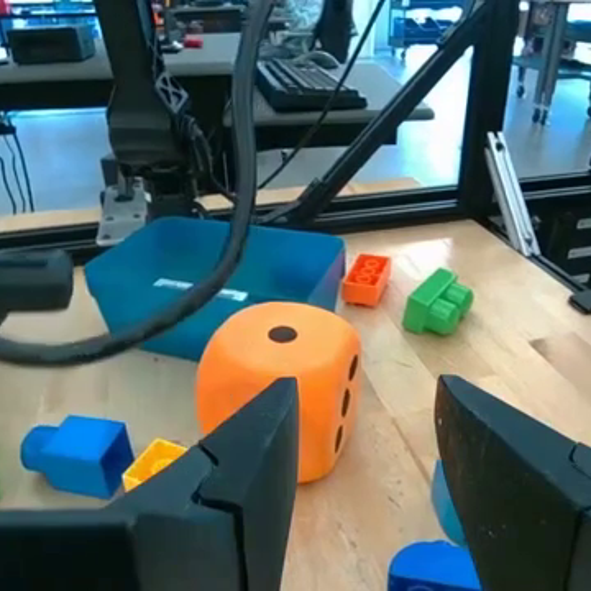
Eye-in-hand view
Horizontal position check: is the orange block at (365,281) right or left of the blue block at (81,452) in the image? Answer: right
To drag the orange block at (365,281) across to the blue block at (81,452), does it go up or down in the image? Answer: down
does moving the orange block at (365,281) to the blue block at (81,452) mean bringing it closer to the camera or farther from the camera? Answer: closer
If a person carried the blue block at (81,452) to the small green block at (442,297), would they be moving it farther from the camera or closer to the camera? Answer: farther
